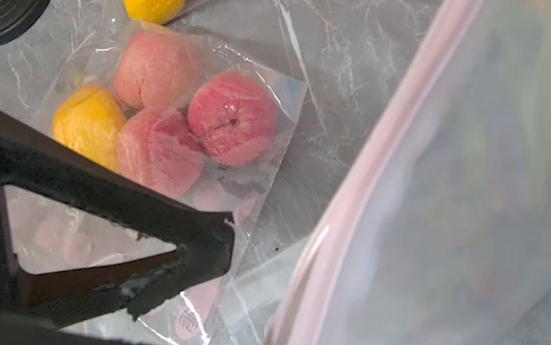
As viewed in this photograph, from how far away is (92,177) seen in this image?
0.112 metres

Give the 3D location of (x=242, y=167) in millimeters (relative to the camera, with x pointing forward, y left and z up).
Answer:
(363, 27, 2)

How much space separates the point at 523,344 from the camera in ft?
0.879

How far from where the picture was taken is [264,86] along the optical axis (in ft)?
1.120

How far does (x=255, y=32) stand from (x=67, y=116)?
17.0 centimetres

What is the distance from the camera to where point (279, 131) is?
0.348m

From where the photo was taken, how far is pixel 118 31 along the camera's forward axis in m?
0.465

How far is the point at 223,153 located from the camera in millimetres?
332

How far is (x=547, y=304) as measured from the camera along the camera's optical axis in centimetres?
27.5

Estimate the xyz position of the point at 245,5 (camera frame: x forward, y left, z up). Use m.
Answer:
(0.440, 0.029, 0.135)

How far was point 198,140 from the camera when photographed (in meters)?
0.338

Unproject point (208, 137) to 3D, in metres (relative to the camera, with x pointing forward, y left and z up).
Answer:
(0.331, 0.048, 0.021)

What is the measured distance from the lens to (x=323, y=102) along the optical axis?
0.373 m
